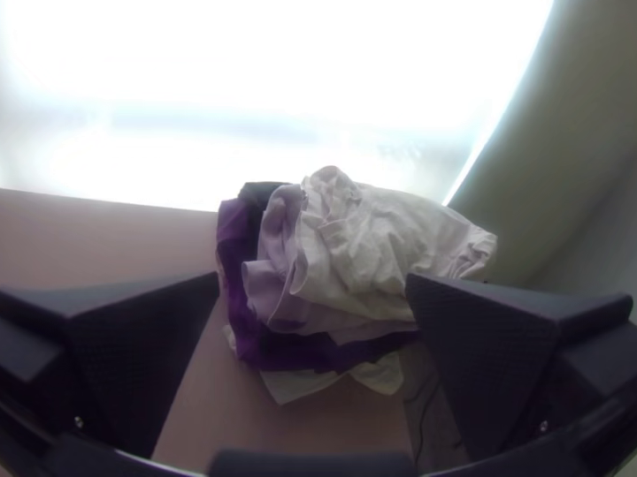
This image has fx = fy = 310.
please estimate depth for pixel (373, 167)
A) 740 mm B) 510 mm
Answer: A
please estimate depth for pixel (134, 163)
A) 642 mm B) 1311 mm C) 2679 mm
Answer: A
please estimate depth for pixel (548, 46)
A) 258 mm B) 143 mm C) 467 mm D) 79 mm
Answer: C
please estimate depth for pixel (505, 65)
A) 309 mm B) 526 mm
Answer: B
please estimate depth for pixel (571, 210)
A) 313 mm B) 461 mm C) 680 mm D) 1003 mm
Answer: D
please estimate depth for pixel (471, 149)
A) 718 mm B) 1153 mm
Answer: A
